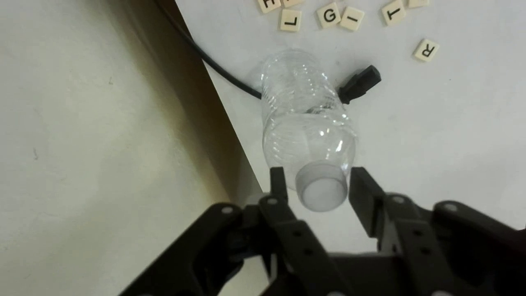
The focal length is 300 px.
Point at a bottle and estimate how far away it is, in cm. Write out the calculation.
Position in the image: (309, 137)
Edge pixels: (263, 131), (352, 129)
Apparent span = √((352 − 263)² + (131 − 129)²) = 89 px
Actual span ≈ 5.9 cm
Depth = focal length × actual span ÷ apparent span = 300 × 5.9 ÷ 89 = 19.9 cm
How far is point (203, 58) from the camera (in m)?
0.31
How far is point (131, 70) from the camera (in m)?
0.31
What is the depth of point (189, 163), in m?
0.38
